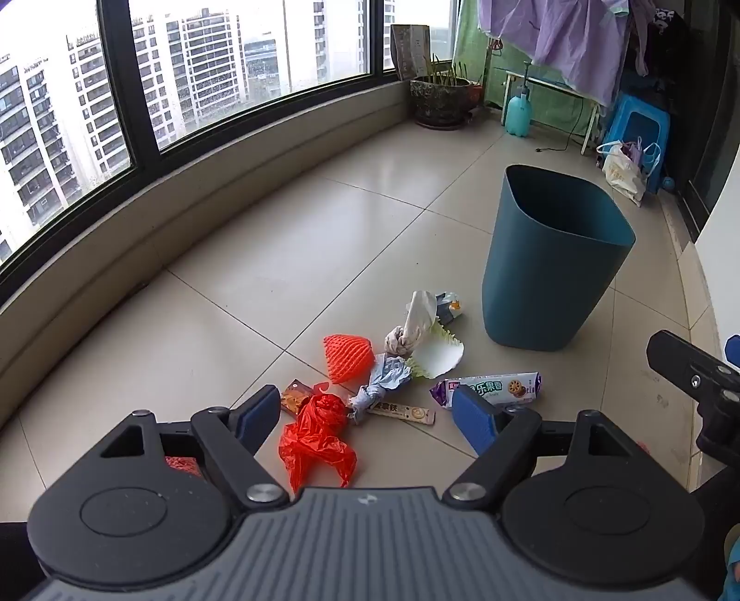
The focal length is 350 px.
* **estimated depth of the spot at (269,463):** 46.0cm
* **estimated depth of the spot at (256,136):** 86.6cm
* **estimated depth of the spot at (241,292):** 71.3cm
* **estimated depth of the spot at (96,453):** 6.0cm
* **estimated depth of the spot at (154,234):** 71.6cm
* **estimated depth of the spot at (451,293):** 65.8cm
